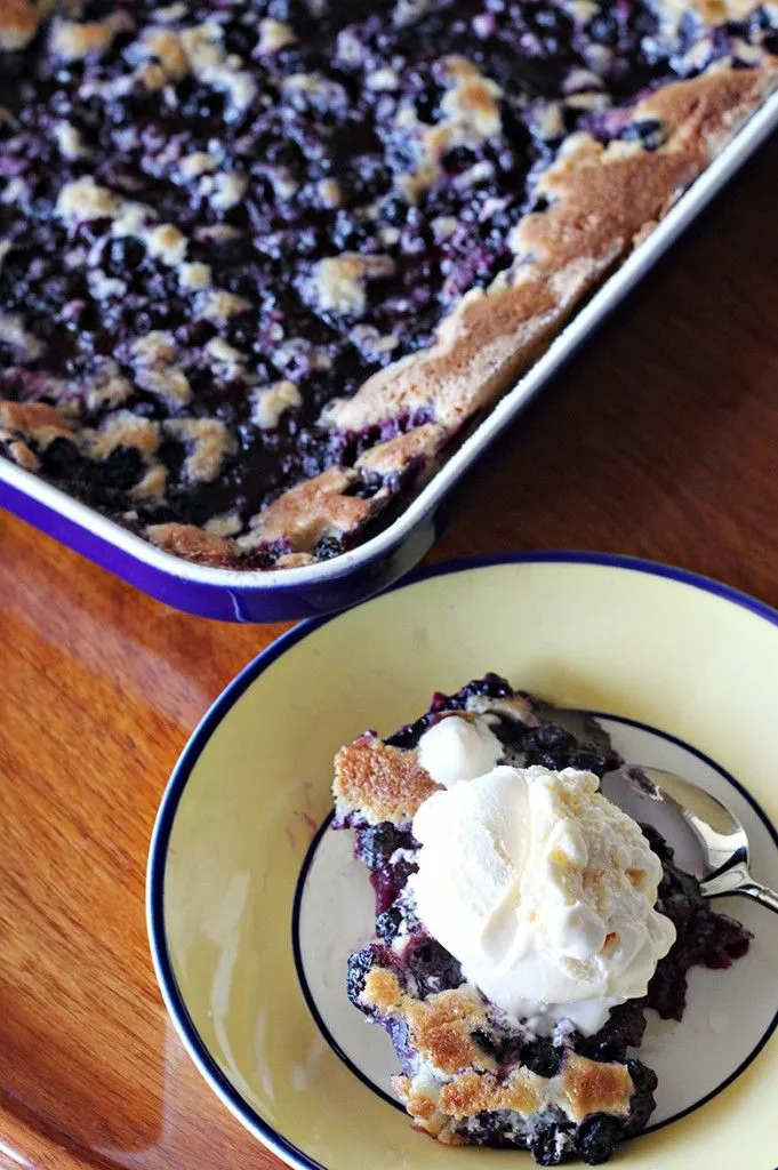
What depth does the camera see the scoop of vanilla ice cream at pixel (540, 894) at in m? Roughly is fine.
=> 0.45 m.
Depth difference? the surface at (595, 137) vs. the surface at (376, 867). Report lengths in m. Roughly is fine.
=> 0.14 m.
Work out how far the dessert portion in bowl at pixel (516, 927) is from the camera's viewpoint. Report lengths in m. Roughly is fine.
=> 0.45 m.
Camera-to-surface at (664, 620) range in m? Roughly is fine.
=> 0.52 m.
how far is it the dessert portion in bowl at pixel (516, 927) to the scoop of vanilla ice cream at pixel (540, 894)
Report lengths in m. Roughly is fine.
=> 0.01 m.
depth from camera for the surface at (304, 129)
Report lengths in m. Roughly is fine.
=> 0.64 m.
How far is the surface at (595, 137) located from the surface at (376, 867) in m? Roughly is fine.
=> 0.25 m.
